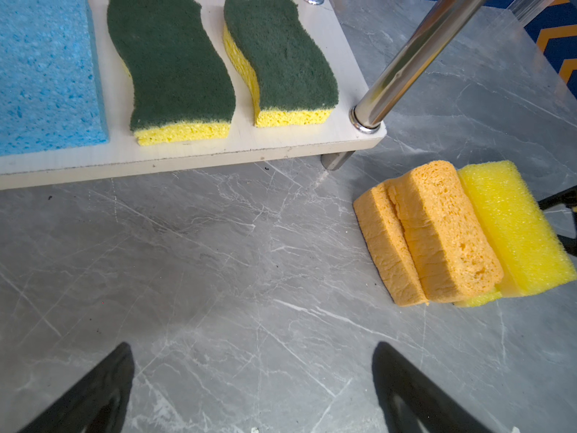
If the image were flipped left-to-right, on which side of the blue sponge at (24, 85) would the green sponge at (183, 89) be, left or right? Left
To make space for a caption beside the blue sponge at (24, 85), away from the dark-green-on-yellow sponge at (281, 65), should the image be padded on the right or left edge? Left
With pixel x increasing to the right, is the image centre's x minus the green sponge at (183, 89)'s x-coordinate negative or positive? Positive
